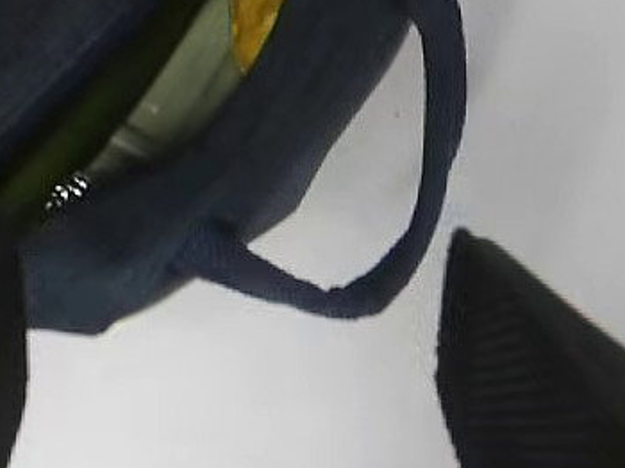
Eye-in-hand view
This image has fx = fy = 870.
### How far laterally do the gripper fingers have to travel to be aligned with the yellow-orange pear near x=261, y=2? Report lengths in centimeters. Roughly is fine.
1 to the right

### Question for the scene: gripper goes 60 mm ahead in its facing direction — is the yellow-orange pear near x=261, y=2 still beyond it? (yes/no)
yes

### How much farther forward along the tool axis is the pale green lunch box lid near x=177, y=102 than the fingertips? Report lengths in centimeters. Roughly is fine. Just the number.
13

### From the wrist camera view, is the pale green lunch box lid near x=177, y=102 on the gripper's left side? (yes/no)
yes

